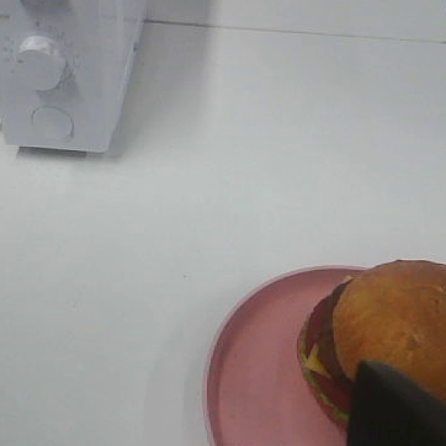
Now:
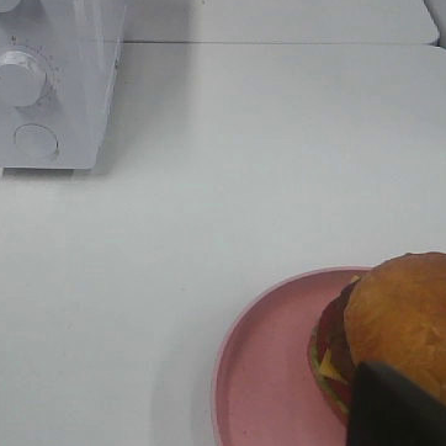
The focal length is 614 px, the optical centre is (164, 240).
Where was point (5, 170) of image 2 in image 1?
[21, 148]
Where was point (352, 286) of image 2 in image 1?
[344, 286]
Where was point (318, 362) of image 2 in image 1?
[306, 356]
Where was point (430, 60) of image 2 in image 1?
[445, 60]
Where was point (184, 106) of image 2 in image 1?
[198, 93]
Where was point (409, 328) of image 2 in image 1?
[392, 333]
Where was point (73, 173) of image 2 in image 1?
[86, 154]
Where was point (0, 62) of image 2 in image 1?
[23, 46]
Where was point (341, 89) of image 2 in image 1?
[354, 85]
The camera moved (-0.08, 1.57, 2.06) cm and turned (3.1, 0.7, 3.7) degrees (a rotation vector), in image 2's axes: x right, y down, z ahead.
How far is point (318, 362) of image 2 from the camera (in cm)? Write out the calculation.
In image 1: (306, 356)
Lens distortion: small
Without the rotation = (306, 356) rotated by (-3.1, -0.7, -3.7) degrees = (308, 381)
Disparity in y = 381 - 362 = 19 px
Pixels from centre = 381 - 240 = 141 px
Depth = (focal length * move down - pixels from centre * move ahead) / disparity = (614 * 1.57 - 141 * 2.06) / 19 = (963.98 - 290.46) / 19 = 673.52 / 19 = 35.4 cm
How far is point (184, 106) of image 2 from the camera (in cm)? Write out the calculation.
In image 1: (198, 93)
Lens distortion: small
Without the rotation = (198, 93) rotated by (-3.1, -0.7, -3.7) degrees = (182, 126)
Disparity in y = 126 - 106 = 20 px
Pixels from centre = 126 - 240 = -114 px
Depth = (focal length * move down - pixels from centre * move ahead) / disparity = (614 * 1.57 - (-114) * 2.06) / 20 = (963.98 - (-234.84)) / 20 = 1198.82 / 20 = 59.9 cm
